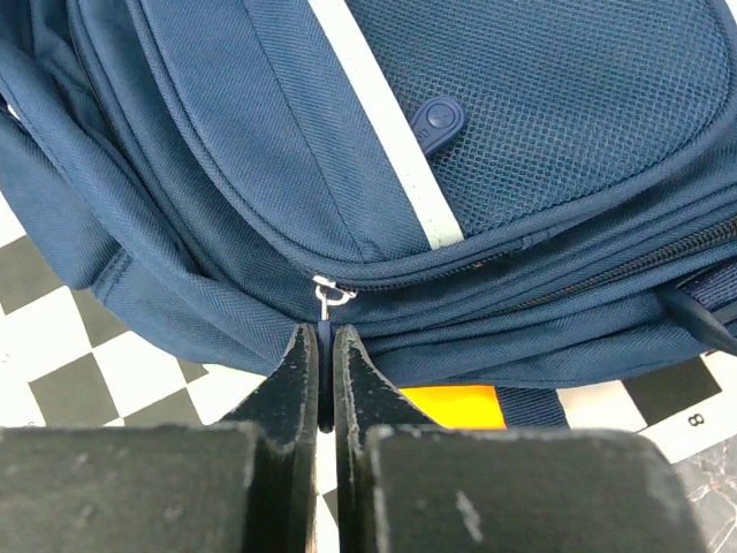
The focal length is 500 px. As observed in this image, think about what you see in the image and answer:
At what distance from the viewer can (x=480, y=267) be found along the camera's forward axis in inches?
5.80

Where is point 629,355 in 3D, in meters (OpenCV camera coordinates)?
(0.086, 0.026, 0.171)

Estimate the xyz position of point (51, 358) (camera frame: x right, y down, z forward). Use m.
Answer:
(-0.162, 0.042, 0.241)

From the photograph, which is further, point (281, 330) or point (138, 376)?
point (138, 376)

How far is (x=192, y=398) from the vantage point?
23.7cm

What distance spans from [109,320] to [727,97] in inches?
10.19

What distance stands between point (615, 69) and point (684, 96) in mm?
19

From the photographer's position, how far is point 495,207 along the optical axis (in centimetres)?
13.6

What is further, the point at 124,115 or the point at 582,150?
the point at 124,115

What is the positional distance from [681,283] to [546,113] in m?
0.07

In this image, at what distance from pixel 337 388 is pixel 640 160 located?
0.10 meters

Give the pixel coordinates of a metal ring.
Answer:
(331, 294)

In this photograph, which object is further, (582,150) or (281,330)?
(281,330)

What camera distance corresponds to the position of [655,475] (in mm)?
33

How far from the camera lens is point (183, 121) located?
143 mm

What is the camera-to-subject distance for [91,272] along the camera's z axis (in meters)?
0.20

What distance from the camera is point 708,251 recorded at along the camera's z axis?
15.6cm

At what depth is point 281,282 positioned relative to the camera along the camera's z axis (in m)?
0.16
